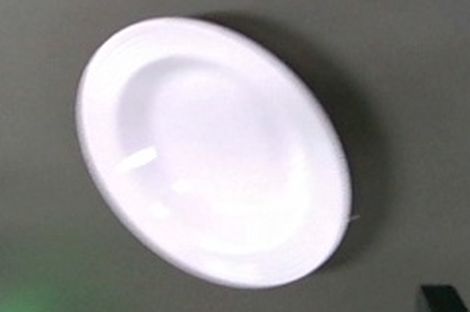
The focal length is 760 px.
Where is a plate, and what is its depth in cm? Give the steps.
Position in the image: (215, 157)
Endpoints: (104, 44), (323, 262)
Size in the image = √((323 − 104)² + (262 − 44)²) = 309 px
Real size ≈ 21.8 cm
Distance = focal length × real size / size in the image = 760 × 21.8 / 309 = 53.6 cm
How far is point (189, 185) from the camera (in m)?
0.597
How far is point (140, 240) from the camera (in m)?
0.677
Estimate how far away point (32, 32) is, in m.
0.634
